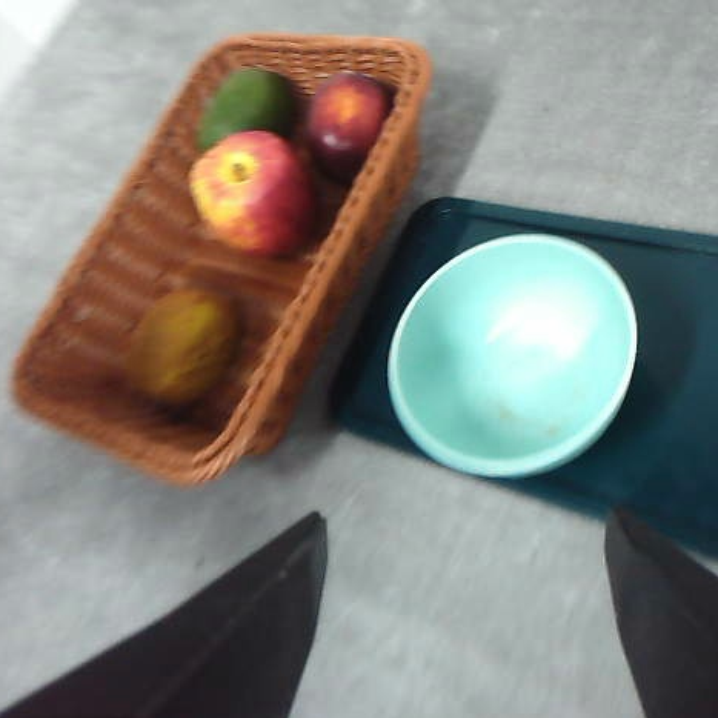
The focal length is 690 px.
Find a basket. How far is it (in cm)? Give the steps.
Pixel: (148, 249)
Edge pixels: (119, 457), (330, 38)
Span in the image = √((330 - 119)² + (457 - 38)²) = 469 px
Physical span ≈ 29.1 cm
Depth = focal length · physical span / span in the image = 690 · 29.1 / 469 = 42.8 cm
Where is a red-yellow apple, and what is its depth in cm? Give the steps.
Pixel: (251, 180)
Edge pixels: (205, 220), (305, 170)
Span in the image = √((305 - 205)² + (220 - 170)²) = 112 px
Physical span ≈ 6.8 cm
Depth = focal length · physical span / span in the image = 690 · 6.8 / 112 = 41.9 cm
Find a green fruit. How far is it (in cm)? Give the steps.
Pixel: (254, 99)
Edge pixels: (204, 113), (292, 96)
Span in the image = √((292 - 204)² + (113 - 96)²) = 90 px
Physical span ≈ 5.9 cm
Depth = focal length · physical span / span in the image = 690 · 5.9 / 90 = 45.2 cm
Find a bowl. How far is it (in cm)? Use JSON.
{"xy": [514, 346], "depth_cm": 38.5}
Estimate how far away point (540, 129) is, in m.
0.45
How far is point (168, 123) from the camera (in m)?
0.47
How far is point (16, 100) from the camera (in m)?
0.68
